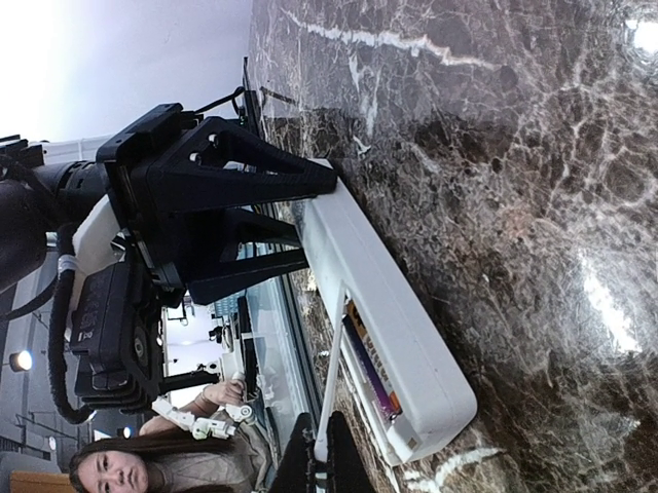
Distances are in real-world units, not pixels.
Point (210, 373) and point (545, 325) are 45.3 inches apart.
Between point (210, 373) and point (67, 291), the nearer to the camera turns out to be point (67, 291).
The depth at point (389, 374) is 3.5 inches.
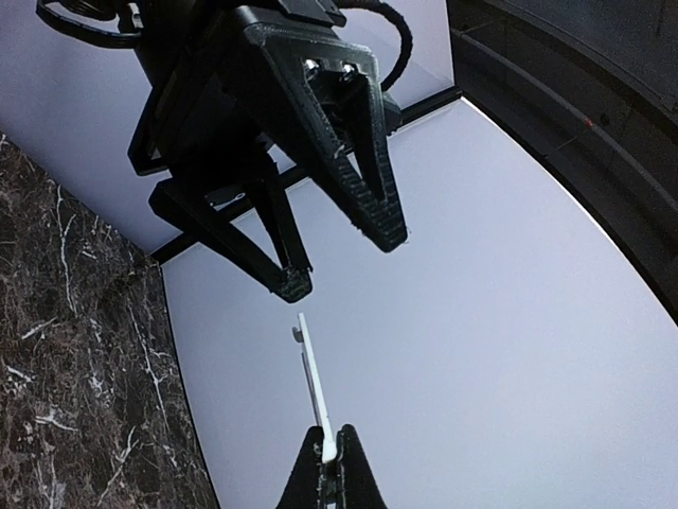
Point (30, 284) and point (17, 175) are 8.5 inches apart.
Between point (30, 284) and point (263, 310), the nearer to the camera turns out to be point (30, 284).
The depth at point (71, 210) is 23.6 inches.
